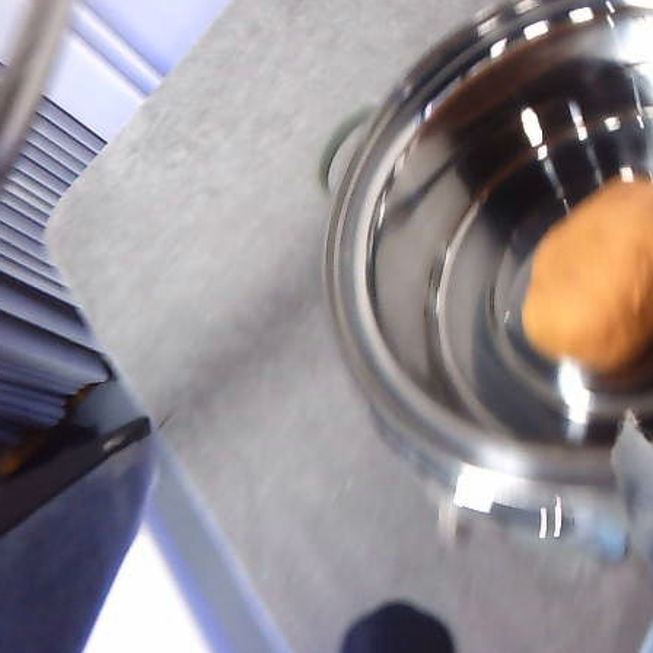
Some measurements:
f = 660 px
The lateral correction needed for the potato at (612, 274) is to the right.
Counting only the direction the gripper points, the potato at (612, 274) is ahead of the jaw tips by 0.147 m.
